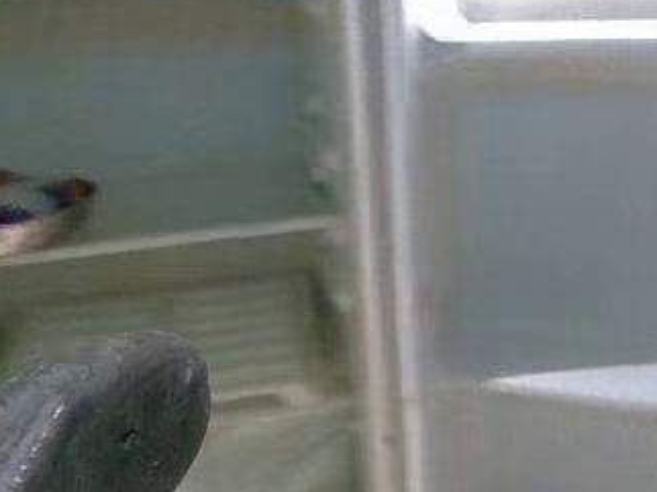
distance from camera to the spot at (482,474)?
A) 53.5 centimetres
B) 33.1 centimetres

A) 53.5 centimetres

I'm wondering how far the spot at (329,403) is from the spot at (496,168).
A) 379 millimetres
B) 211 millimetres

A) 379 millimetres

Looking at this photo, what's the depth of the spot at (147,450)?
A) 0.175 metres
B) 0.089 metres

B) 0.089 metres

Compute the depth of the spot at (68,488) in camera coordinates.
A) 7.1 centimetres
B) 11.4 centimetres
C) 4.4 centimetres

A) 7.1 centimetres

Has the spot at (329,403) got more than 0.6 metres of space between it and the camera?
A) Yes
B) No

A) Yes

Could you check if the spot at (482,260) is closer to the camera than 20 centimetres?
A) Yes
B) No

B) No

